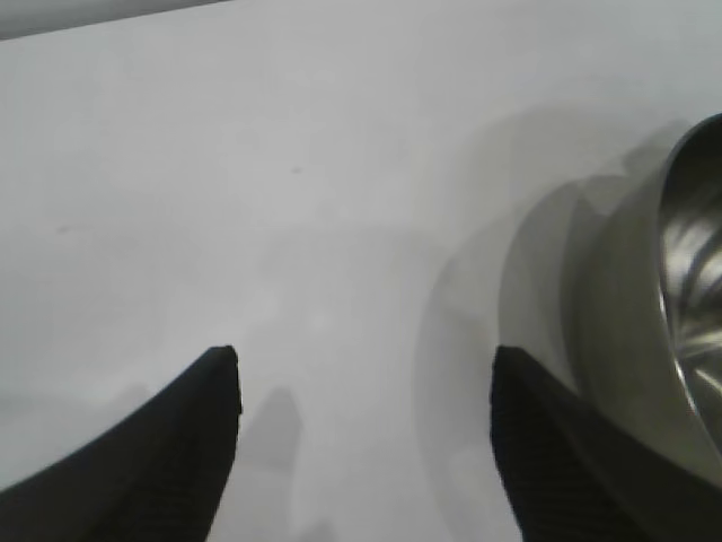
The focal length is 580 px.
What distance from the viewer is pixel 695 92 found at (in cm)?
46.4

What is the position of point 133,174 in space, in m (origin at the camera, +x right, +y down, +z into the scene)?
(-0.106, -0.037, 0.265)

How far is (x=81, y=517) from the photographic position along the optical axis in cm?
6.4

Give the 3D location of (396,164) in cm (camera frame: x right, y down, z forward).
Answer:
(1.6, -5.2, 32.7)

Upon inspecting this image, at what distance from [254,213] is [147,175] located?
51mm

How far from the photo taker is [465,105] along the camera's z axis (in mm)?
367

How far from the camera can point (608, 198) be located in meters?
0.379

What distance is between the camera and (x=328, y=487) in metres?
0.245

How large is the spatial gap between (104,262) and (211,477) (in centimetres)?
16.7

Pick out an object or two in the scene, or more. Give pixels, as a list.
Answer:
- bowl (676,317)

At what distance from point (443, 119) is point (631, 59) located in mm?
193

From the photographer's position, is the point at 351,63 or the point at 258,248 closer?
the point at 258,248

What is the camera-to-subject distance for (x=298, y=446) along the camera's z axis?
0.247 metres

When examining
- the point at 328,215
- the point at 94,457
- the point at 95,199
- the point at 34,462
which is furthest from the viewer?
the point at 328,215

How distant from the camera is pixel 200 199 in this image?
273 millimetres

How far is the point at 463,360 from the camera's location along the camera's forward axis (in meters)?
0.294

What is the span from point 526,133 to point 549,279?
10.1 centimetres

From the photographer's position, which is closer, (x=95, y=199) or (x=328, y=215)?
(x=95, y=199)
